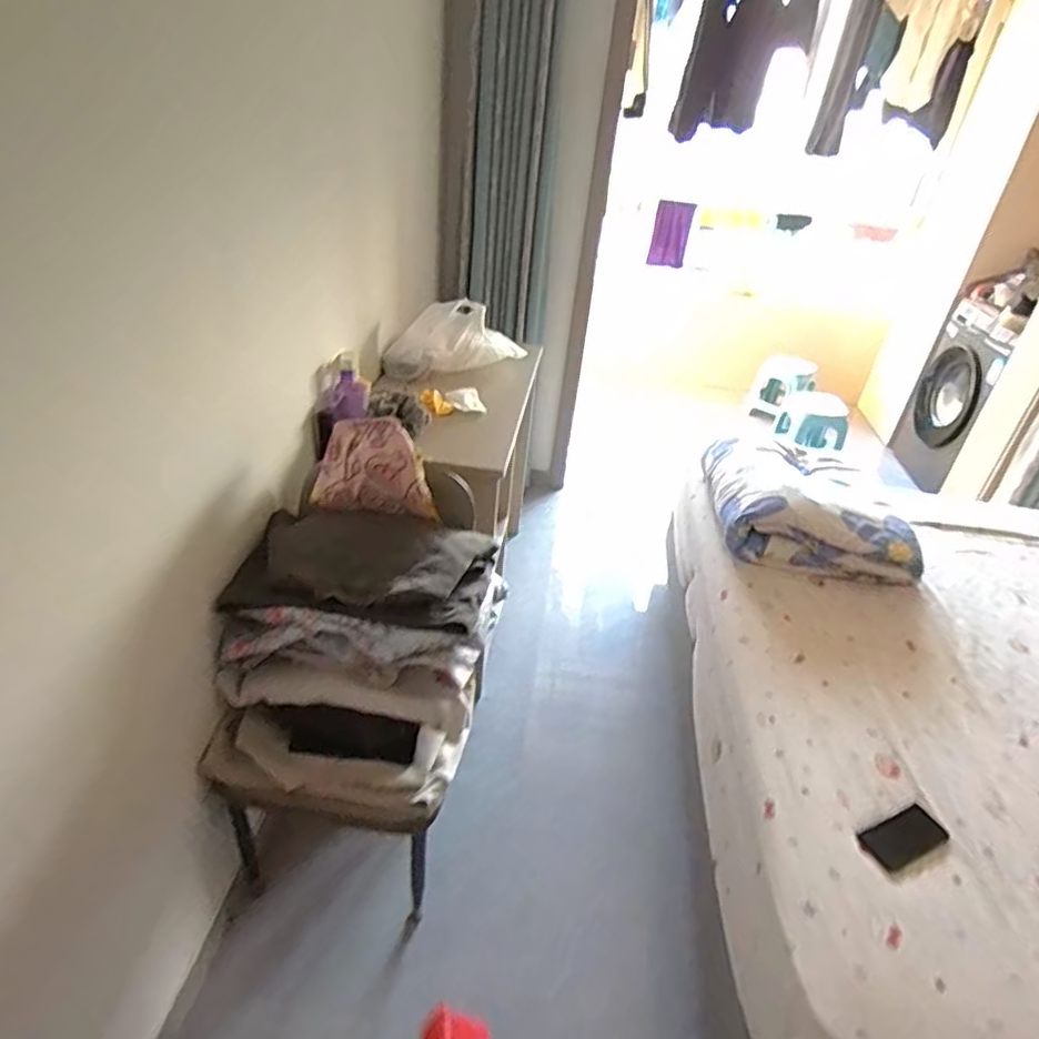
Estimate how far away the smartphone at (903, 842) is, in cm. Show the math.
Edges: (870, 857), (936, 820)
Real span across the line of sight ≈ 13.1 cm
Span in pixels = sqrt((936 - 870)^2 + (857 - 820)^2) = 76 px
Focal length ≈ 650 px
Distance from the camera = focal length * real span / span in pixels = 650 * 13.1 / 76 = 112.0 cm
